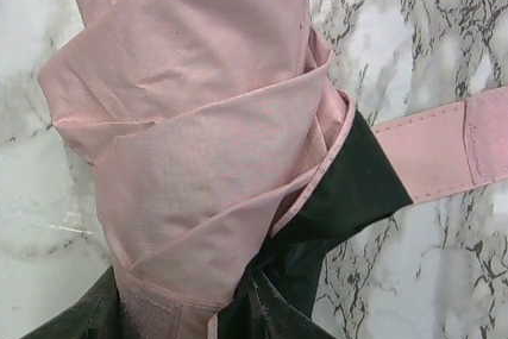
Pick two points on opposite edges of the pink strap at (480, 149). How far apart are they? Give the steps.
Actual size ≈ 2.9 cm
Endpoints: (466, 98), (489, 182)
Apparent size = √((489 − 466)² + (182 − 98)²) = 87 px
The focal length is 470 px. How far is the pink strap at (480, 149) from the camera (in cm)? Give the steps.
Depth = focal length × actual size ÷ apparent size = 470 × 2.9 ÷ 87 = 15.7 cm
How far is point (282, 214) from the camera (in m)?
0.12
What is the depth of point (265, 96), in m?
0.10
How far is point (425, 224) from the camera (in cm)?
16.0
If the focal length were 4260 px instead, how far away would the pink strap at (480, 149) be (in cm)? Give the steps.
Depth = focal length × actual size ÷ apparent size = 4260 × 2.9 ÷ 87 = 142.0 cm
